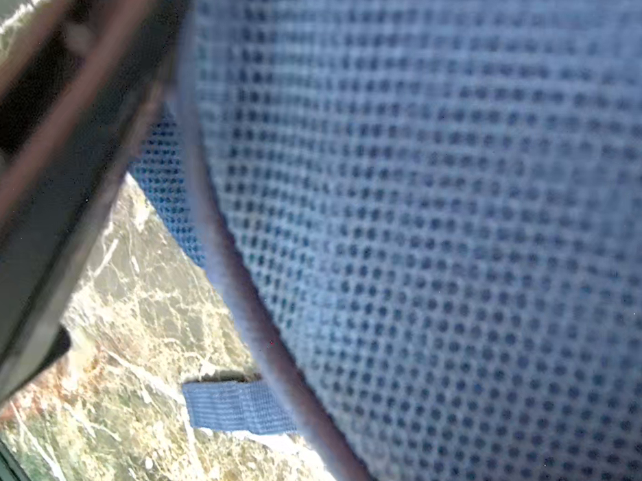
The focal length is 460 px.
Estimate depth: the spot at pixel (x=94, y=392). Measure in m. Around 0.345 m
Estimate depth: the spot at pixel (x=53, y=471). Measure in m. Around 0.405 m
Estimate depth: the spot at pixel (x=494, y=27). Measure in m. Around 0.050 m
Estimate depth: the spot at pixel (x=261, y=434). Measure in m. Around 0.226 m
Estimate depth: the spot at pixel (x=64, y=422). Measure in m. Around 0.384 m
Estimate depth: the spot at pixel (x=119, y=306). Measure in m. Around 0.314 m
